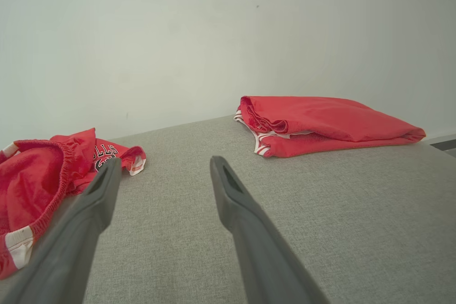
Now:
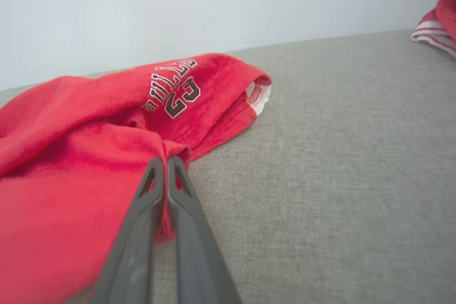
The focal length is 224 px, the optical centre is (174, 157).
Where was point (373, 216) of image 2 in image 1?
[187, 206]
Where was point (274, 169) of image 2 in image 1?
[148, 194]
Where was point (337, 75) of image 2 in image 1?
[190, 143]
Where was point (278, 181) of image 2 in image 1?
[148, 199]
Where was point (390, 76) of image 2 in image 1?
[214, 142]
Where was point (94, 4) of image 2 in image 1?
[39, 100]
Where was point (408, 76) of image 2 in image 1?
[222, 141]
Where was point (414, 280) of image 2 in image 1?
[198, 228]
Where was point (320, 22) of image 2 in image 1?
[200, 109]
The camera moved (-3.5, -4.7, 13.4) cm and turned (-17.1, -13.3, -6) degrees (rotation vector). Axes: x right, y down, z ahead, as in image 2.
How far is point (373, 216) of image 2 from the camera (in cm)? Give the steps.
Same point in image 1: (187, 206)
Lens distortion: too large to triangulate
Depth by eye ≈ 11.6 cm
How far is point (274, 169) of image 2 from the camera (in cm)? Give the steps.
Same point in image 1: (148, 194)
Lens distortion: small
Without the rotation = (148, 194) rotated by (17.1, 13.3, 6) degrees = (200, 126)
Parallax in x = 200 - 274 = -74 px
Pixels from centre = 200 - 174 = 26 px
Depth = (focal length · move right - pixels from centre · move ahead) / parallax = (224 · (-3.5) - 26 · 13.4) / (-74) = (-784 - 348.4) / (-74) = -1132.4 / (-74) = 15.3 cm
